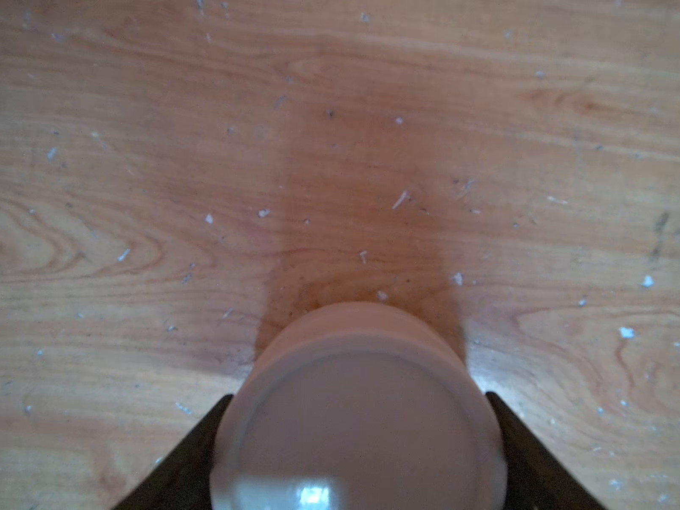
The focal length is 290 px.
| measured fingertip distance to the round lid | 1 inch |
